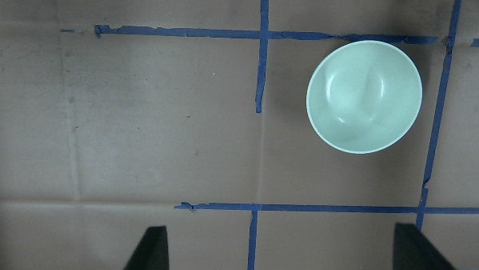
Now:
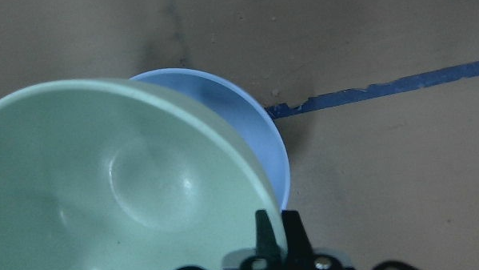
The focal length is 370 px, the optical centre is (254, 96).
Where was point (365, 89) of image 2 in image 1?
[155, 29]
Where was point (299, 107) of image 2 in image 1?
[115, 30]
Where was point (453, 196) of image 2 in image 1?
[193, 103]
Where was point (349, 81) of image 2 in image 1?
[146, 22]
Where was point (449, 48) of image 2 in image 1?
[203, 18]
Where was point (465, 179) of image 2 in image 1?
[201, 94]
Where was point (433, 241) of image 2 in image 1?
[178, 127]
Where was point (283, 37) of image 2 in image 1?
out of view
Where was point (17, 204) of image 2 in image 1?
out of view
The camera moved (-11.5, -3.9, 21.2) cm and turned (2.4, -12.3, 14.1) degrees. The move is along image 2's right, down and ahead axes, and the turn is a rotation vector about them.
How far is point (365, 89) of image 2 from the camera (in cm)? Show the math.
Same point in image 1: (155, 29)
Lens distortion: small
Corrected for the turn = (155, 29) rotated by (-2.4, 12.3, -14.1) degrees = (225, 62)
Parallax in x = 225 − 365 = -140 px
Pixels from centre = 225 − 254 = -29 px
Depth = (focal length × move right − pixels from centre × move ahead) ÷ parallax = (370 × (-11.5) − (-29) × 21.2) ÷ (-140) = (-4255 − (-614.8)) ÷ (-140) = -3640.2 ÷ (-140) = 26.0 cm
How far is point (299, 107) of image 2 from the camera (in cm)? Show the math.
Same point in image 1: (115, 30)
Lens distortion: small
Corrected for the turn = (115, 30) rotated by (-2.4, 12.3, -14.1) degrees = (191, 73)
Parallax in x = 191 − 299 = -108 px
Pixels from centre = 191 − 254 = -63 px
Depth = (focal length × move right − pixels from centre × move ahead) ÷ parallax = (370 × (-11.5) − (-63) × 21.2) ÷ (-108) = (-4255 − (-1335.6)) ÷ (-108) = -2919.4 ÷ (-108) = 27.0 cm
